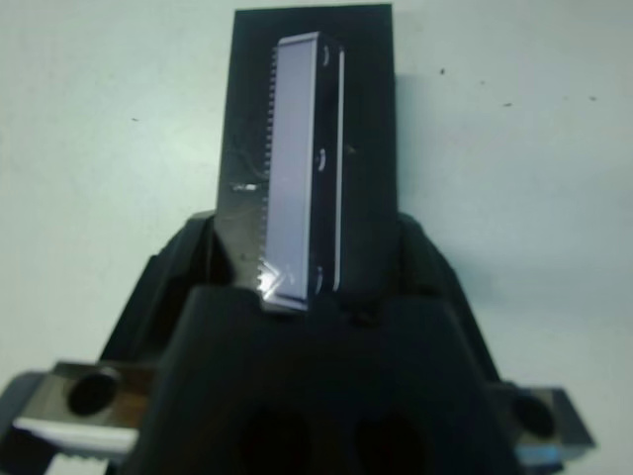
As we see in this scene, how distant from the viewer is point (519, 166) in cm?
13.6

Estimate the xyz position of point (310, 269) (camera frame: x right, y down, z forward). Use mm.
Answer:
(3, 9, 88)

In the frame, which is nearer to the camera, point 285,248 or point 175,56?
point 285,248

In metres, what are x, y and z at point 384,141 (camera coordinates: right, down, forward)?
(0.029, -0.033, 0.098)

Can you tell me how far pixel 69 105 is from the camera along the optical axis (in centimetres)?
16.2

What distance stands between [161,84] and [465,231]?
17.3 centimetres

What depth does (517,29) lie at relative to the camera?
13.2 cm

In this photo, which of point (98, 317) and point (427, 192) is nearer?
point (427, 192)

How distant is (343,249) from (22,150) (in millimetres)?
200

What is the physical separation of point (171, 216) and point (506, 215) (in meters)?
0.169

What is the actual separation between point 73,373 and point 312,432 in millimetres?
43

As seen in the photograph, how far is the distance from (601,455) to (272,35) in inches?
9.75

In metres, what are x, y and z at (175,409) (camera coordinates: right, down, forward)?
(-0.018, 0.024, 0.041)

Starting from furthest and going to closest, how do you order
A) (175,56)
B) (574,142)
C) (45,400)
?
(175,56)
(574,142)
(45,400)

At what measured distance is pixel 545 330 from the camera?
138mm

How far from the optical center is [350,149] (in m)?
0.098

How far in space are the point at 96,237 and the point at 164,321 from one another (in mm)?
129

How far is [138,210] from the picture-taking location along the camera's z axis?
0.161 metres

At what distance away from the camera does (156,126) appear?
0.515 ft

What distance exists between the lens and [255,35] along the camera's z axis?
4.21 inches

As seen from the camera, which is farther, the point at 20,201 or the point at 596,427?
the point at 20,201

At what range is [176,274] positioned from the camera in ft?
0.257

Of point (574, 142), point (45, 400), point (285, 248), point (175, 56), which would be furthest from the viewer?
point (175, 56)
